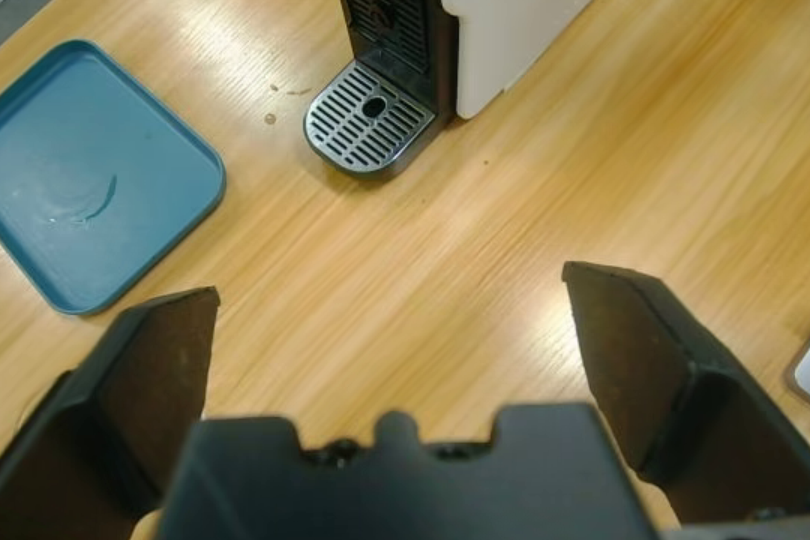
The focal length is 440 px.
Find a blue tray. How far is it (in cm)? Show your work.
Pixel: (84, 174)
Opposite edges: (5, 246), (159, 102)
Size in pixels = √((159 - 5)² + (246 - 102)²) = 211 px
Actual size ≈ 17.3 cm
Depth = focal length · actual size / size in pixels = 440 · 17.3 / 211 = 36.1 cm
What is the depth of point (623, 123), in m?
0.334
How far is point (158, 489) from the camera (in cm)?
8.8
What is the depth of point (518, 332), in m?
0.305
